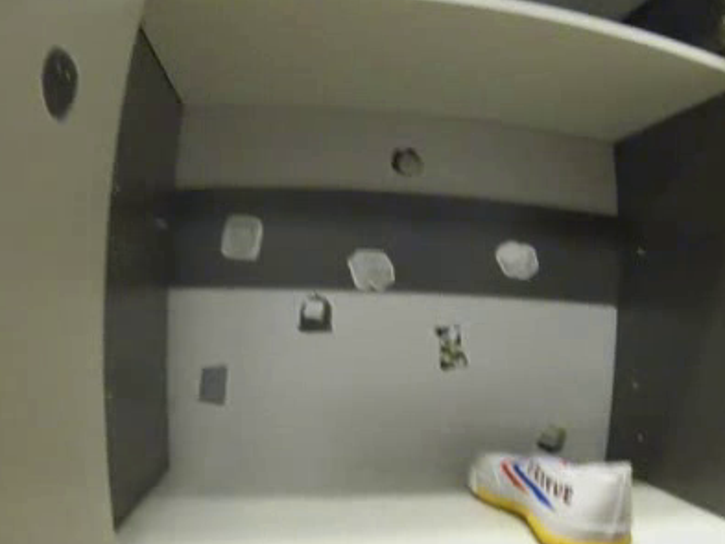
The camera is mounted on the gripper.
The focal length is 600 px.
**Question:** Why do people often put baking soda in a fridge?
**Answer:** Baking soda helps absorb and neutralise unpleasant smells.

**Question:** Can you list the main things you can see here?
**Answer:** A sneaker, shelves, dark side panels, small patches on the back panel

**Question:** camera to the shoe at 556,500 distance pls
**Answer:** 13.2 in

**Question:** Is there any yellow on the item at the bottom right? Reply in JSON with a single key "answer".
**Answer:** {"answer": "yes"}

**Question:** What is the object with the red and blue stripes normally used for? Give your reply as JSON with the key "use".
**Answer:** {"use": "wearing on the foot"}

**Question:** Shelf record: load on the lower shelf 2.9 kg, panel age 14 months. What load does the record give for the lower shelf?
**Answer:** The record gives a load of 2.9 kg for the lower shelf.

